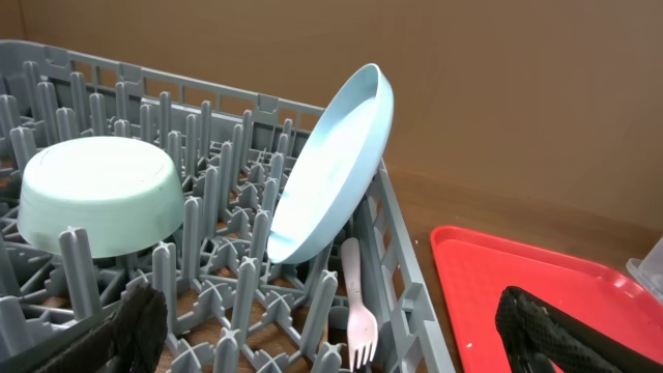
| fingertip-to-white fork near [363, 322] lateral offset (mm; count left as positive) | -24 |
| gripper-frame up/down to the white fork near [363, 322] (mm; use signs: + is down) | +130 |
| the white fork near [363, 322] depth along approach from the fingertips (mm) | 111 |
